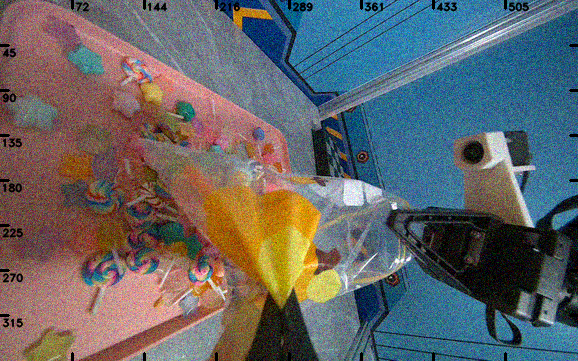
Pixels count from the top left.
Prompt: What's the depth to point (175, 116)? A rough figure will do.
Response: 24 cm

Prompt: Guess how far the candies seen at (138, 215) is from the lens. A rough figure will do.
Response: 18 cm

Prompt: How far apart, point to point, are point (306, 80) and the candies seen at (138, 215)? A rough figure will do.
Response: 63 cm

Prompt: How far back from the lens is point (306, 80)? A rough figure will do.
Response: 68 cm

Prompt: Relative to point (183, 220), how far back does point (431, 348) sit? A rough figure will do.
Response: 37 cm

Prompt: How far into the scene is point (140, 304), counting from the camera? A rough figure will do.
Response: 18 cm

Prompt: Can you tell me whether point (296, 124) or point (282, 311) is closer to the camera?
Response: point (282, 311)

